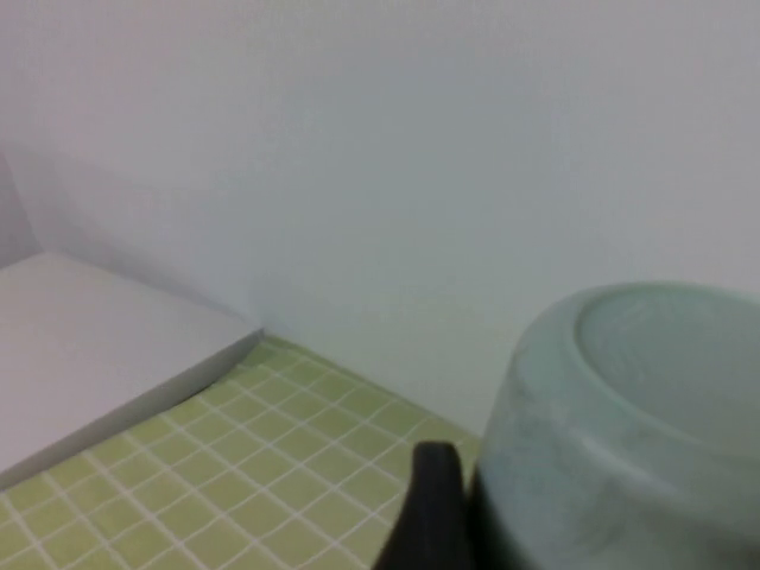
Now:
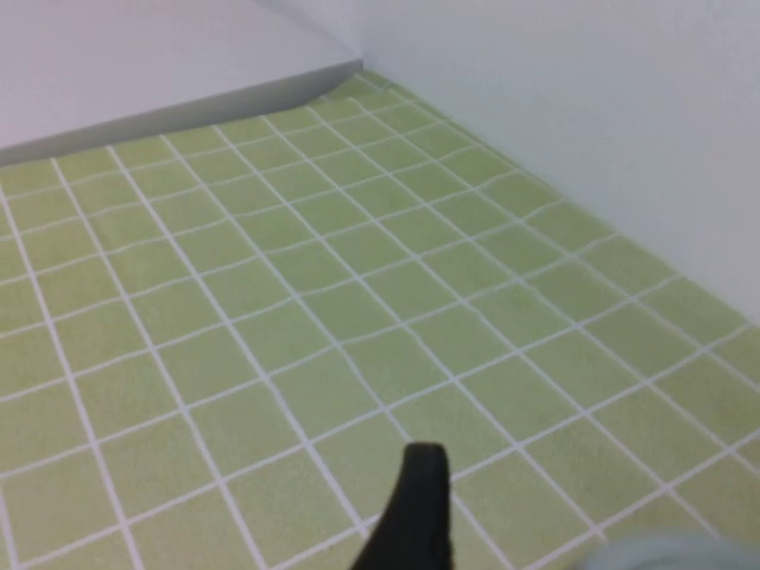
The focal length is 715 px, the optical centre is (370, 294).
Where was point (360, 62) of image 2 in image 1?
[261, 330]
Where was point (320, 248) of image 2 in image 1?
[264, 498]
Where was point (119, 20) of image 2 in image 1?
[67, 341]
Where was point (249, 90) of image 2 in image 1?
[185, 379]
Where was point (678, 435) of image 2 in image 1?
out of view
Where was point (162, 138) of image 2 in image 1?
[124, 435]
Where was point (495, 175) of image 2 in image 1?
[379, 405]
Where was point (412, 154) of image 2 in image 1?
[317, 402]
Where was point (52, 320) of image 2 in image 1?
out of view
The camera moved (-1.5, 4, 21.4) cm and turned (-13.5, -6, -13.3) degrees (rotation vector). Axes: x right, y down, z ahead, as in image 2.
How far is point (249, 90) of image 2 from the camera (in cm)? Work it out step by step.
In image 1: (185, 379)
Lens distortion: small
Corrected for the turn = (185, 379) rotated by (13.5, 6, 13.3) degrees = (267, 175)
Parallax in y = 175 - 90 = 85 px
Pixels from centre = 175 - 294 = -119 px
Depth = (focal length × move down - pixels from centre × move ahead) / parallax = (715 × 4 - (-119) × 21.4) / 85 = (2860 - (-2546.6)) / 85 = 5406.6 / 85 = 63.6 cm
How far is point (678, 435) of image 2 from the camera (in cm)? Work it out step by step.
In image 1: out of view, so can't triangulate
Depth ≈ 36.2 cm
